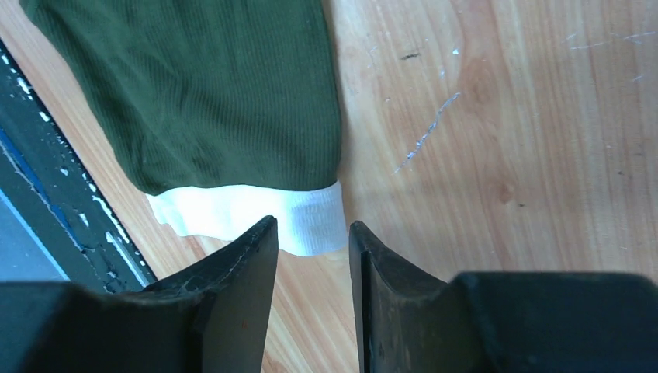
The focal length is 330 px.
> Which would the camera see as farther away: the surface at [562, 116] or the surface at [94, 257]? Answer in JSON.
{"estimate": "surface at [94, 257]"}
> Taking 0.07 metres as the threshold, is the surface at [518, 32] beyond it from the camera? Answer in JSON.
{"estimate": true}
> am i right that the surface at [379, 29] is further from camera than the surface at [161, 124]
Answer in JSON.
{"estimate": false}
> Length of the straight line joining the surface at [498, 103] and the surface at [518, 32] (m)? Answer in JSON.
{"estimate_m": 0.026}
> which one is more distant the surface at [498, 103] or the surface at [275, 144]
Answer in JSON.
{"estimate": "surface at [275, 144]"}
> Find the distance between the surface at [379, 29] and the surface at [562, 116]. [m] Answer in JSON.
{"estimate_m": 0.078}
